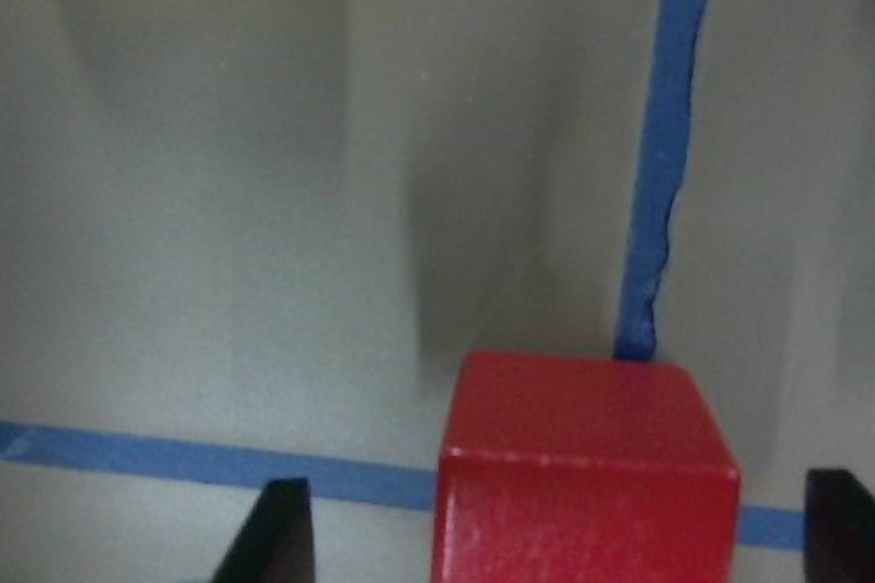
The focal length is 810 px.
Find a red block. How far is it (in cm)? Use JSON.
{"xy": [584, 489], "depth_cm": 13.1}
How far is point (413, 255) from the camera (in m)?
0.18
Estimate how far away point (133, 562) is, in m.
0.19
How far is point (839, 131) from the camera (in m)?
0.17
